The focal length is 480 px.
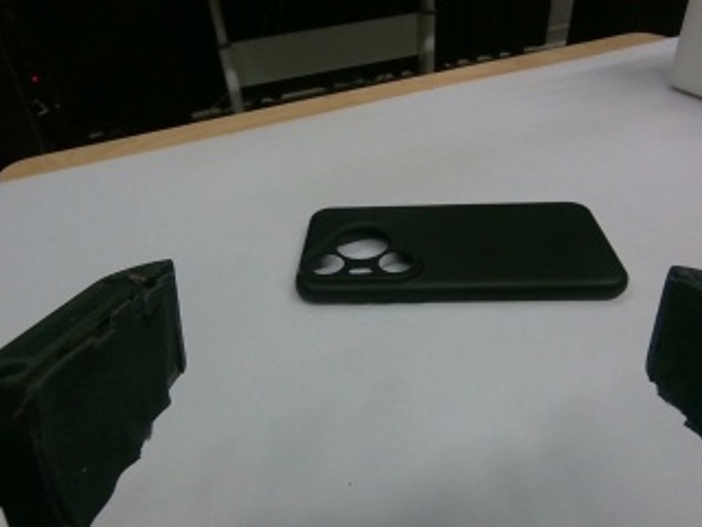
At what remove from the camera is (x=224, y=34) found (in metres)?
1.56

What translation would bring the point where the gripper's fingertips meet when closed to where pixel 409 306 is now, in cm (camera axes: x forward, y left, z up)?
(12.2, -1.4, -1.3)

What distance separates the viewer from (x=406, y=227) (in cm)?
26.8

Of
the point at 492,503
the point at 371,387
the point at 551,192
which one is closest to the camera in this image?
the point at 492,503

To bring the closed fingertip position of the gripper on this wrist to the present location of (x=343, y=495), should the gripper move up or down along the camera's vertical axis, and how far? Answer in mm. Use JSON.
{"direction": "down", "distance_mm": 73}

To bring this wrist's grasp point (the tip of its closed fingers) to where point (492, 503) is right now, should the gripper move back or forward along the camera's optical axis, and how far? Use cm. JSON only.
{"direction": "forward", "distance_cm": 4.4}

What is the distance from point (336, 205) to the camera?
314mm

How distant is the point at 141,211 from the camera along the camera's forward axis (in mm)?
326

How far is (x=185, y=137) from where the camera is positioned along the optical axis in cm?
46.1

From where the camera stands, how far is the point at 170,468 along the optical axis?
178 mm

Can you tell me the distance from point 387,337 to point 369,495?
0.241 feet

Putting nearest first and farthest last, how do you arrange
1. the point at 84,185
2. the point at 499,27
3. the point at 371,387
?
the point at 371,387
the point at 84,185
the point at 499,27

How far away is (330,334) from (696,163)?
0.29 metres

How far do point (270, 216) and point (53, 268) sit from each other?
12.9 cm

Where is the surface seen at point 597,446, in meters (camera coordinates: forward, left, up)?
(0.169, -0.090, -0.067)

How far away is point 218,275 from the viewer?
266 millimetres

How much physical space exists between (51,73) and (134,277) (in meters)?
2.06

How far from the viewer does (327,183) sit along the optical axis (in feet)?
1.11

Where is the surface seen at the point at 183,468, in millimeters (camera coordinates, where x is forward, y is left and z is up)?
(178, 62, -76)

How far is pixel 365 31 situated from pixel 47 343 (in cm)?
185.9

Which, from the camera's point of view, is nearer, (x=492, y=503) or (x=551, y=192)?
(x=492, y=503)

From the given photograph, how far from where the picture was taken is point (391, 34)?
5.757ft

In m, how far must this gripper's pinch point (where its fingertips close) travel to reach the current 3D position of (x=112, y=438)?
0.07

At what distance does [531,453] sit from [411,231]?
132 mm

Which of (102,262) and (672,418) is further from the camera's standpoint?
(102,262)

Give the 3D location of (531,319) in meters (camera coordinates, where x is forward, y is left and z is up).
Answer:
(0.221, -0.085, -0.026)

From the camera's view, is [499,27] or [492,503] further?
[499,27]
